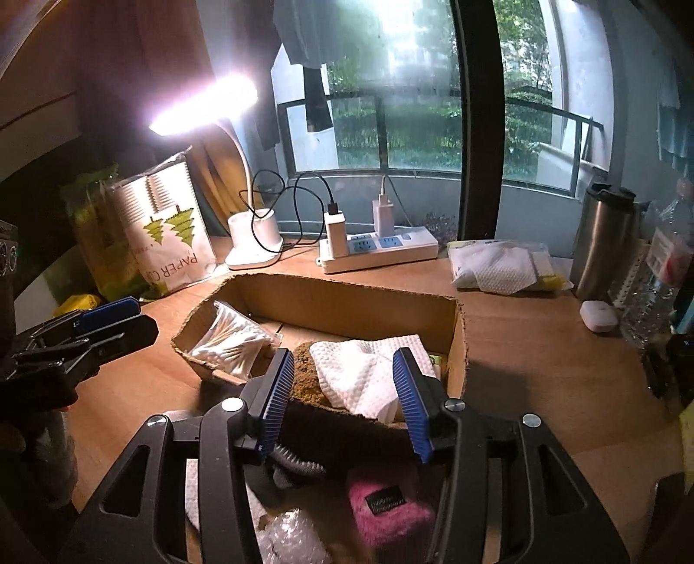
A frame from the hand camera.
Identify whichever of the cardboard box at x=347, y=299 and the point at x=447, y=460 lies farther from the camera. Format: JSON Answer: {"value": "cardboard box at x=347, y=299"}
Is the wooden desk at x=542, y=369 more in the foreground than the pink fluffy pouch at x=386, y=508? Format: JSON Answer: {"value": false}
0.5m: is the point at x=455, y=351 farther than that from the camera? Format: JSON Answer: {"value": false}
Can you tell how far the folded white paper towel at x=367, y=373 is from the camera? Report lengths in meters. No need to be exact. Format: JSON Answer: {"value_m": 0.19}
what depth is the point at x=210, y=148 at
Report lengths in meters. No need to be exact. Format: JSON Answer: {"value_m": 0.41}
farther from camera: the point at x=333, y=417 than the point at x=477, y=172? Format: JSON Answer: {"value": false}
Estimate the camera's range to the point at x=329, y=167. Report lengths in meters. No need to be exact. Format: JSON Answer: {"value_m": 0.53}
